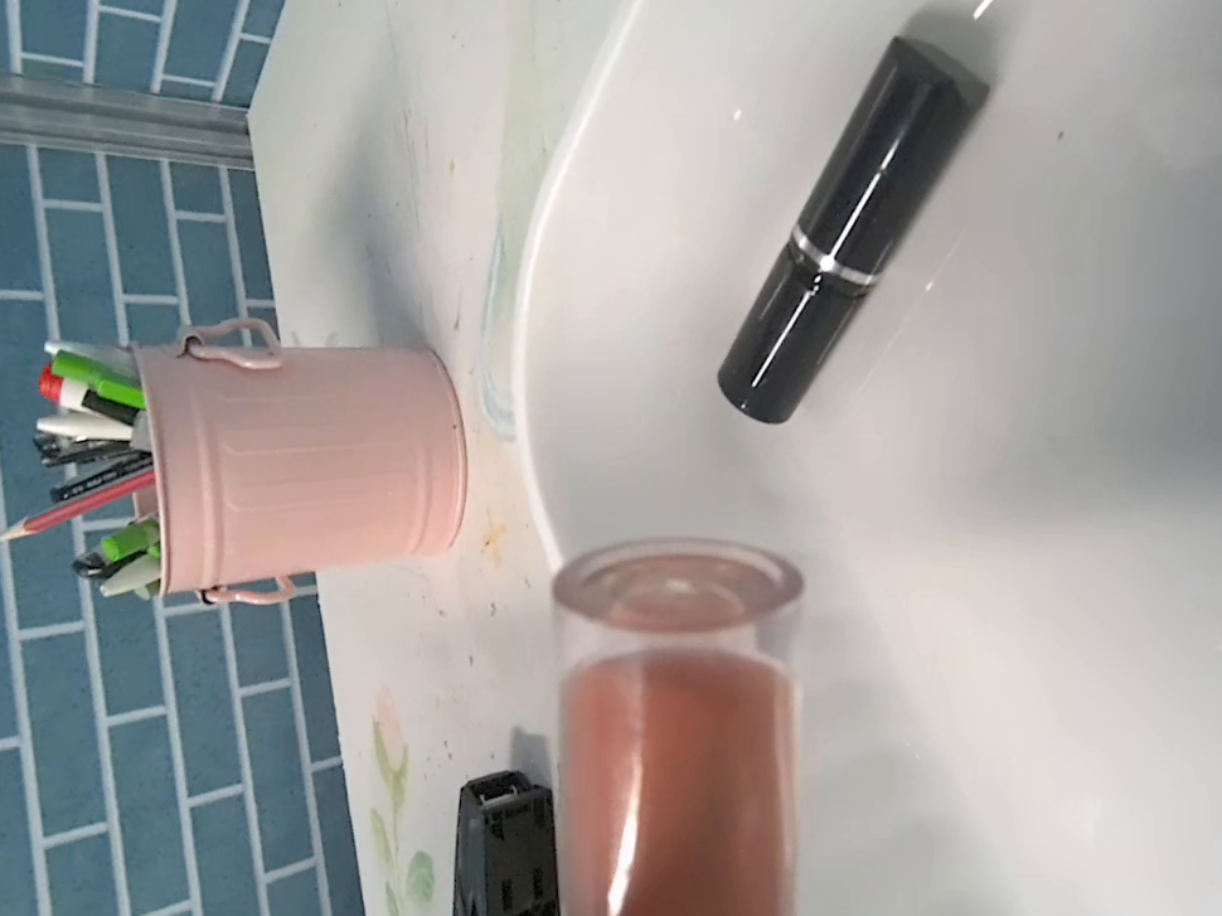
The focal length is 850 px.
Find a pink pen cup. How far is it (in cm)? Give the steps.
Location: (309, 447)
Endpoints: (157, 472), (462, 435)
Size in the image = √((462 − 157)² + (472 − 435)²) = 307 px
True size ≈ 11.6 cm
Distance = focal length × true size ÷ size in the image = 850 × 11.6 ÷ 307 = 32.1 cm
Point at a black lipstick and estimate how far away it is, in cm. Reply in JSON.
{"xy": [921, 96], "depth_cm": 14.8}
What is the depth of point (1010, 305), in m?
0.160
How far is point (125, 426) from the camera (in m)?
0.330
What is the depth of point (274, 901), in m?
0.615
